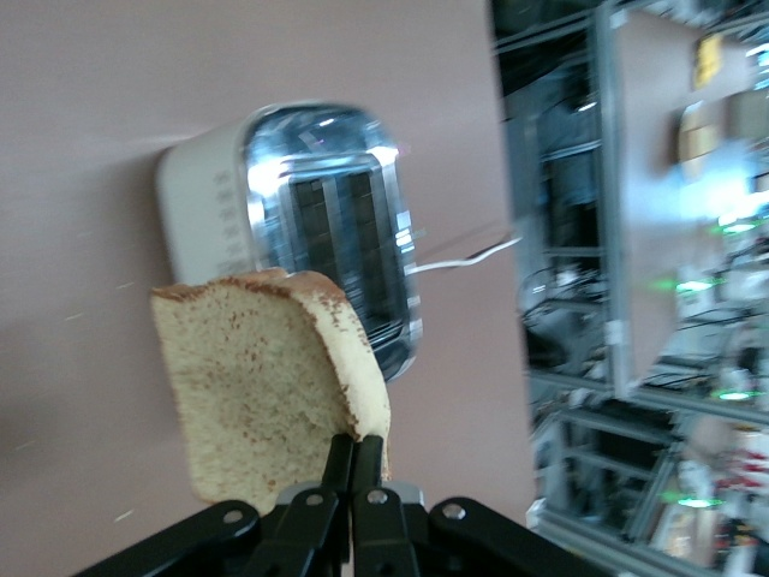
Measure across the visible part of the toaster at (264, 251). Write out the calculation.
Real size ~ 22.3 cm
Opposite edges: (172, 264), (410, 232)
Size in pixels = sqrt((410 - 172)**2 + (264 - 232)**2) = 240 px
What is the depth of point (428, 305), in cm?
73.2
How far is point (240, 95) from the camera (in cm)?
48.5
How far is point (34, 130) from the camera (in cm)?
36.5
